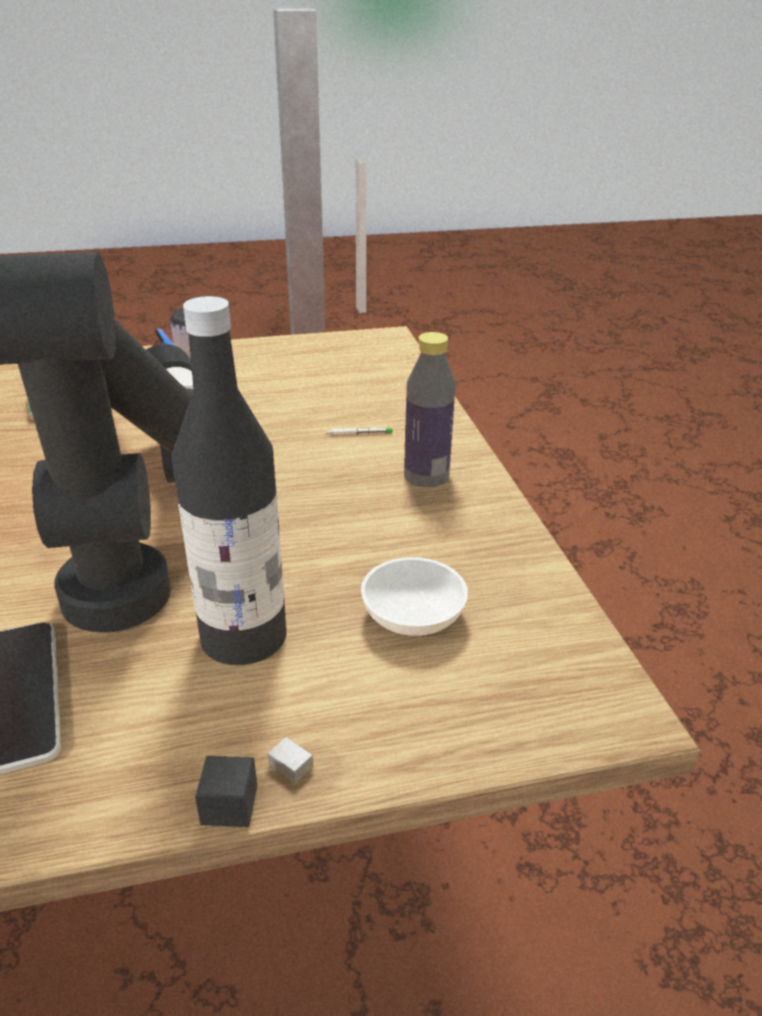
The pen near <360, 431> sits 101.2 centimetres from the camera.
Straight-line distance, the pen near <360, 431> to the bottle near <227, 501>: 44.5 centimetres.
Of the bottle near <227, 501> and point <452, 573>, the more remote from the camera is point <452, 573>.
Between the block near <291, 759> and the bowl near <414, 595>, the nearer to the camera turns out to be the block.
